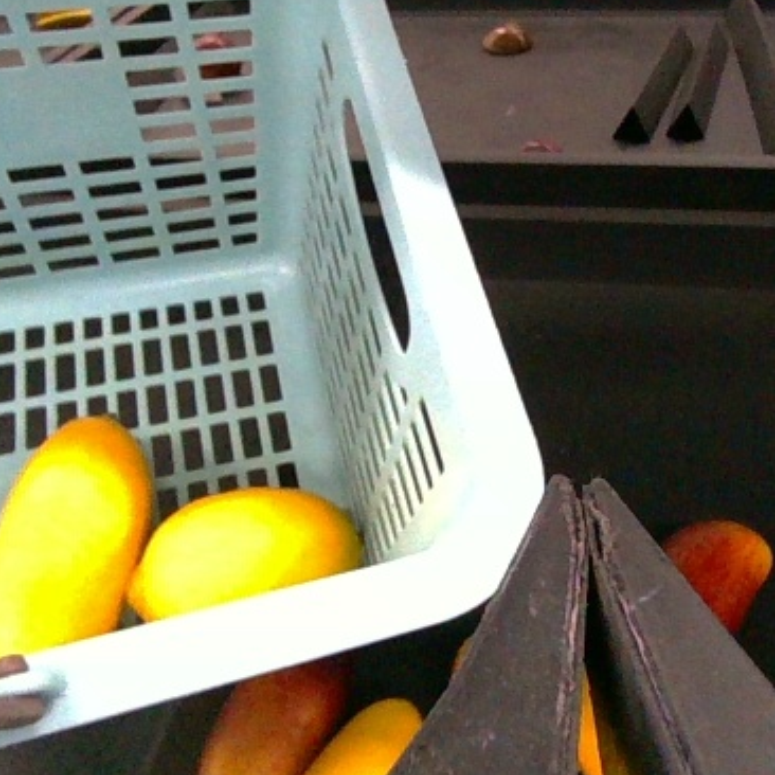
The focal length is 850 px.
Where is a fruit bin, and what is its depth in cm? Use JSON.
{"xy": [96, 214], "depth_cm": 40.7}
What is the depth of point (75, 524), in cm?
32.1
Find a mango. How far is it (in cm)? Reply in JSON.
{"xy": [73, 526], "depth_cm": 32.0}
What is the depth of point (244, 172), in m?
0.421
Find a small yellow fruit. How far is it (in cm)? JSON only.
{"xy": [242, 543], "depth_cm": 31.9}
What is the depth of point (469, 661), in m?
0.069
